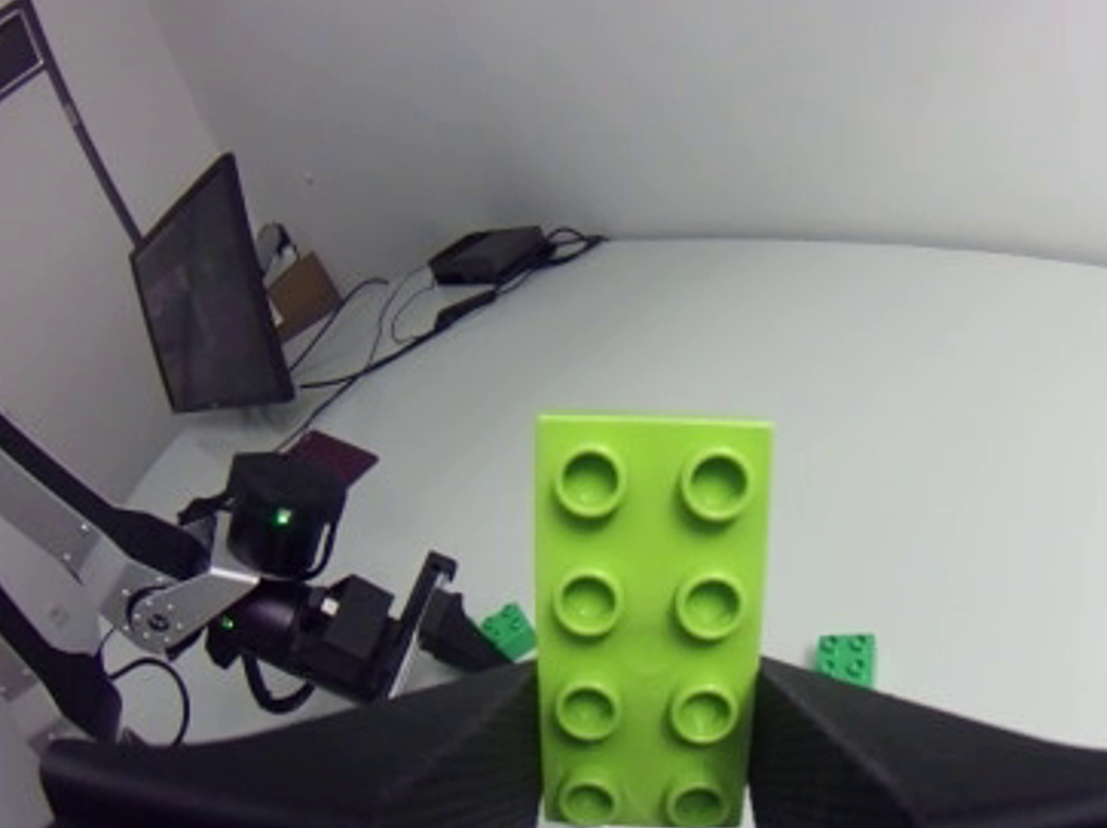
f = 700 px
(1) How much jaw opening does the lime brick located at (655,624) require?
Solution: 3.2cm
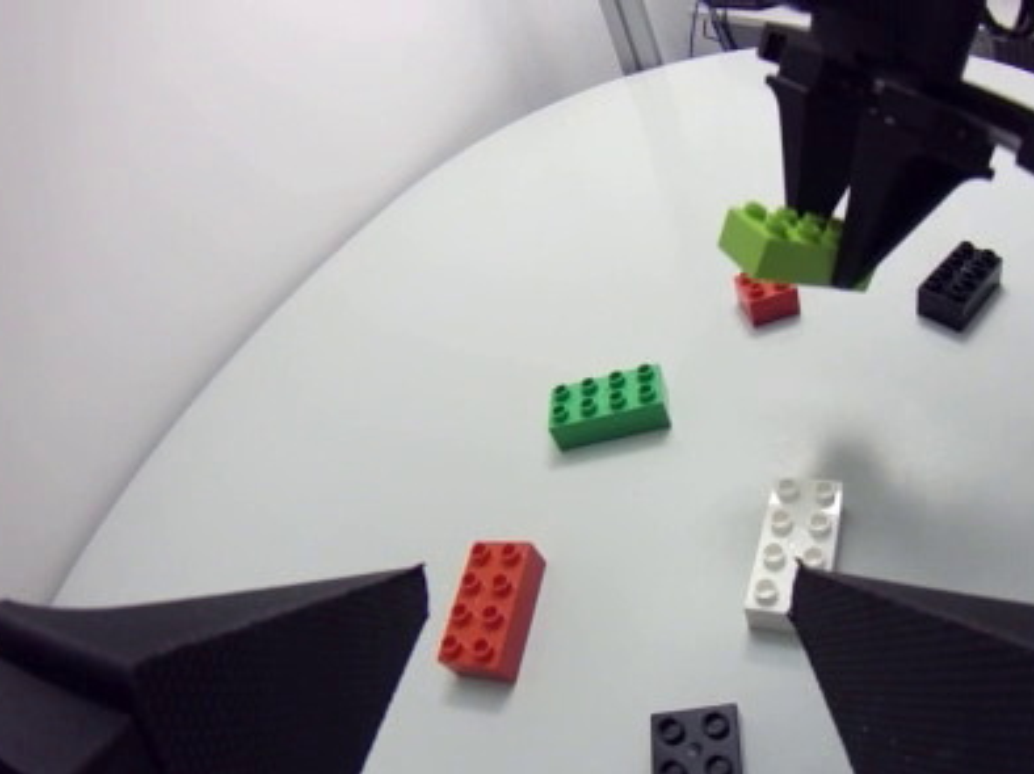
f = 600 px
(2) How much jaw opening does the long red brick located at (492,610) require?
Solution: 3.5cm
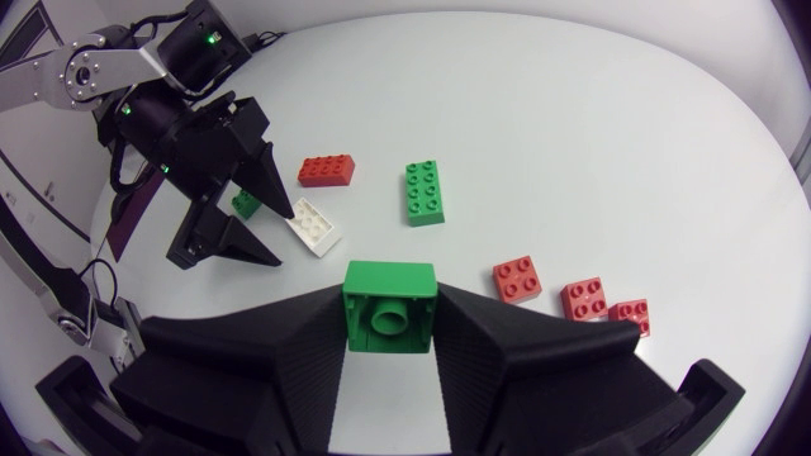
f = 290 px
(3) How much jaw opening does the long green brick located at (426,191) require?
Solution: 3.3cm
